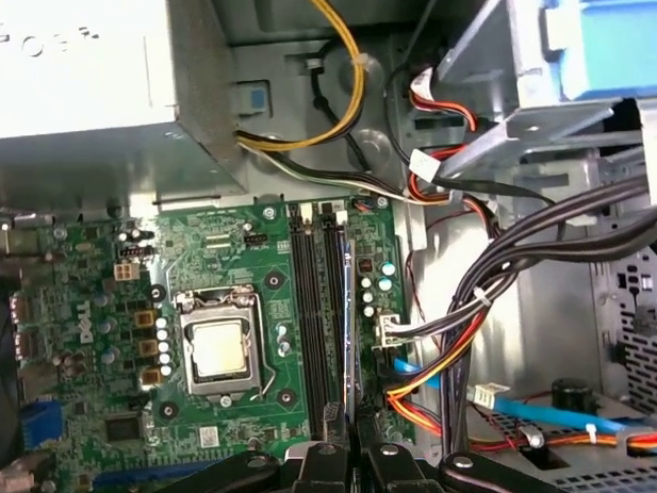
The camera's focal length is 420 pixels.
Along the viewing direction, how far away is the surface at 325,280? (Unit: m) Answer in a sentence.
In this image, the depth of the surface at 325,280 is roughly 0.266 m.

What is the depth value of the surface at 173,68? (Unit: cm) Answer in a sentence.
In camera coordinates, the surface at 173,68 has a depth of 12.8 cm.

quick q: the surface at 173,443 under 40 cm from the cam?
yes

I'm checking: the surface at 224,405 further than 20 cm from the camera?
yes

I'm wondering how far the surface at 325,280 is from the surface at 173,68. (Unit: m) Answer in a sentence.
The real-world distance between the surface at 173,68 and the surface at 325,280 is approximately 0.163 m.

